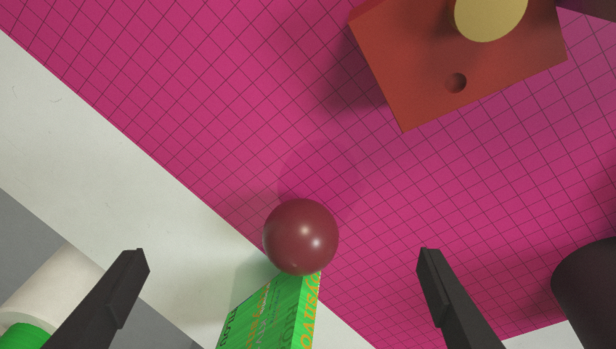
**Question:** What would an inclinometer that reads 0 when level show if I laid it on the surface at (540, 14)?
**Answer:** 0°

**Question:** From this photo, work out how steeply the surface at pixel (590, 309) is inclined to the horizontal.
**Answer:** 90°

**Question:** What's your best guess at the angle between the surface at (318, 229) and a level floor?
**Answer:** 63°

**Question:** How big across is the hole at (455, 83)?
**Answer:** 0.010 m

